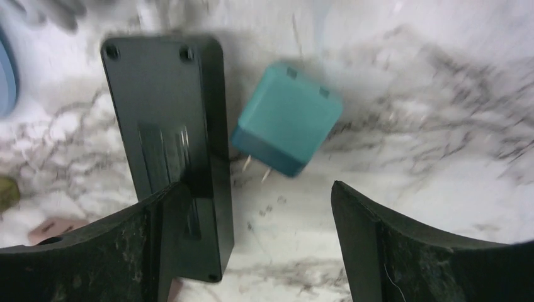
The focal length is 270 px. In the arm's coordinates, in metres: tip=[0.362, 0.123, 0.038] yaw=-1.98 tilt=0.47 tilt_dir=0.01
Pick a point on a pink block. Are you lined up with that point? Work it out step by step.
Pink block: pixel (56, 226)
Going straight down, the gripper lands at: (268, 165)
Error right in the image ≈ -0.193 m
Error up in the image ≈ -0.078 m
Image right, in the arm's axes = (cos(yaw), sin(yaw)) = (cos(-1.98), sin(-1.98)) = (-0.398, -0.917)
Image up, in the arm's axes = (-sin(yaw), cos(yaw)) = (0.917, -0.398)
Move = error right × image right + error up × image up = -0.193 × (-0.398, -0.917) + (-0.078) × (0.917, -0.398) = (0.005, 0.208) m
New position = tip + move = (0.362, 0.123) + (0.005, 0.208) = (0.367, 0.331) m
Distance to move = √(0.005² + 0.208²) = 0.208 m
Lined up (within 0.02 m)? 0.208 ≥ 0.02, so no
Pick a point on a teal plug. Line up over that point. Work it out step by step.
Teal plug: pixel (291, 112)
Going straight down, the gripper lands at: (268, 165)
Error right in the image ≈ 0.017 m
Error up in the image ≈ 0.043 m
Image right, in the arm's axes = (cos(yaw), sin(yaw)) = (cos(-1.98), sin(-1.98)) = (-0.398, -0.917)
Image up, in the arm's axes = (-sin(yaw), cos(yaw)) = (0.917, -0.398)
Move = error right × image right + error up × image up = 0.017 × (-0.398, -0.917) + 0.043 × (0.917, -0.398) = (0.033, -0.033) m
New position = tip + move = (0.362, 0.123) + (0.033, -0.033) = (0.395, 0.090) m
Distance to move = √(0.033² + (-0.033)²) = 0.047 m
Lined up before moving (within 0.02 m)? 0.047 ≥ 0.02, so no
